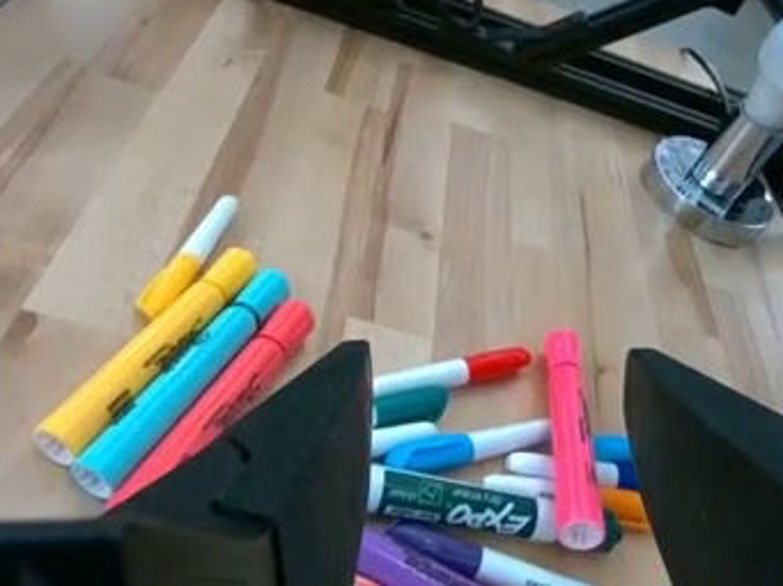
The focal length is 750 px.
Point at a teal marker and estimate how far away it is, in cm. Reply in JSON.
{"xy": [129, 437], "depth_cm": 25.9}
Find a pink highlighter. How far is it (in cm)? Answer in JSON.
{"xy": [579, 497], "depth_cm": 28.8}
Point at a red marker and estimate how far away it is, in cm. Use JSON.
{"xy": [246, 378], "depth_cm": 29.4}
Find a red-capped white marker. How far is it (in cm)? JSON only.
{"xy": [487, 366], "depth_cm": 34.9}
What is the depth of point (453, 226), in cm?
43.1
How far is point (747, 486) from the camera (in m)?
0.07
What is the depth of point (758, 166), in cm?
51.9
